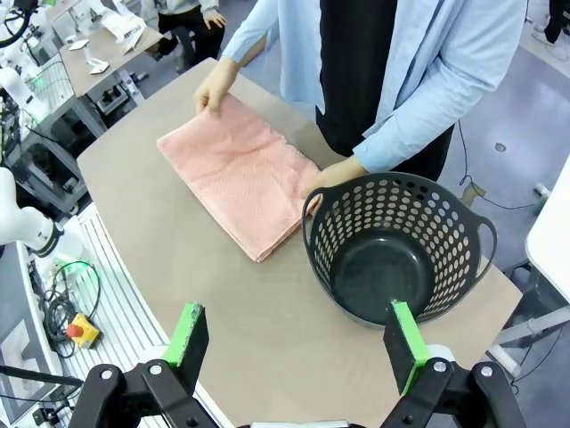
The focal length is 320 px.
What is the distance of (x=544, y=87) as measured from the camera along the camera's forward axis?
1.91 meters

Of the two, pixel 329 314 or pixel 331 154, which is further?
pixel 331 154

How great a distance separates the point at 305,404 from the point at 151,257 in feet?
1.54

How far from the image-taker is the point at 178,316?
633mm

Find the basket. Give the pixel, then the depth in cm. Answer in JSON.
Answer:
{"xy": [401, 252], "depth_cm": 60.8}

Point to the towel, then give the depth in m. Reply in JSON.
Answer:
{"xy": [239, 170], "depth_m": 0.739}

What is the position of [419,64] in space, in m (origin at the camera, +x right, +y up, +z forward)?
(0.211, 0.250, 0.445)

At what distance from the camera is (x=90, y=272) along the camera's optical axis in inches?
34.84

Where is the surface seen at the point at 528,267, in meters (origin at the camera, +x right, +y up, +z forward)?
(1.150, -0.225, 1.219)

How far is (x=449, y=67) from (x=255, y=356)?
2.011 ft

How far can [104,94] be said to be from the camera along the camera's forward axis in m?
2.40

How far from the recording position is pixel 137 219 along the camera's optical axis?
2.503ft

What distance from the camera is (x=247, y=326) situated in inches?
23.77

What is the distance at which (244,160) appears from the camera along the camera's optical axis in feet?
2.46

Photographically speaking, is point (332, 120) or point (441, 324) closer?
point (441, 324)

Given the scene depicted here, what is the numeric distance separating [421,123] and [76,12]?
3973 millimetres

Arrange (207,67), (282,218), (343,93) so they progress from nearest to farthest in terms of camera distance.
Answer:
(343,93) < (282,218) < (207,67)

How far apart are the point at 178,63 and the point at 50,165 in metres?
1.34

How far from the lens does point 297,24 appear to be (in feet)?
1.97
